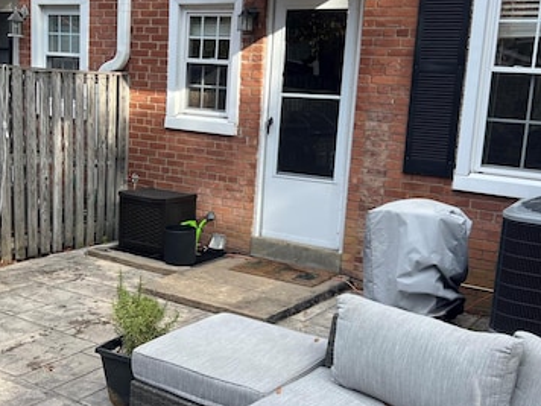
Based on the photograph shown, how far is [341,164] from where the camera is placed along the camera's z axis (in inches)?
234

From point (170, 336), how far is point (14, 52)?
5829mm

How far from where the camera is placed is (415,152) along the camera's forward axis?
5.47 meters

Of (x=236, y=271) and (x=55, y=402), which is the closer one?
(x=55, y=402)

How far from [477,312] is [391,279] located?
0.98m

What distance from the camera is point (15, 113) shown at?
19.1 feet

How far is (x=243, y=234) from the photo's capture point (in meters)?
6.49

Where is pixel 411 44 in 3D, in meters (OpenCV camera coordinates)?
(1.10, -1.25, 5.45)

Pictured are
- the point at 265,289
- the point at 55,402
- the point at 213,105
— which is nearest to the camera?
the point at 55,402

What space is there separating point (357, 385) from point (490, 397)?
20.7 inches

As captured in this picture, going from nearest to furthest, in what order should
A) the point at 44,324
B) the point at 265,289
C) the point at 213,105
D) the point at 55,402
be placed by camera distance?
1. the point at 55,402
2. the point at 44,324
3. the point at 265,289
4. the point at 213,105

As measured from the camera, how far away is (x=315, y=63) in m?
6.00

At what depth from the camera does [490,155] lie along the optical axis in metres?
5.31

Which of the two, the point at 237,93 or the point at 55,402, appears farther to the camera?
the point at 237,93

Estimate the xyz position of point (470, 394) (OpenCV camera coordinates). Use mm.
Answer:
(687, 661, 2384)

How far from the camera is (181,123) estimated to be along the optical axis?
6668 mm

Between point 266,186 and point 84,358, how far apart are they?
2787mm

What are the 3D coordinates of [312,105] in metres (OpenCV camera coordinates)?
(0.36, -0.86, 6.05)

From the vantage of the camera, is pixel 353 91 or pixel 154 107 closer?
pixel 353 91

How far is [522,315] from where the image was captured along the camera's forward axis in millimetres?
4141

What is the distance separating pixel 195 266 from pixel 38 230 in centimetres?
149

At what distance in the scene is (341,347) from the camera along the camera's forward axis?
108 inches

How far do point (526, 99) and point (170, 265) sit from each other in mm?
3204
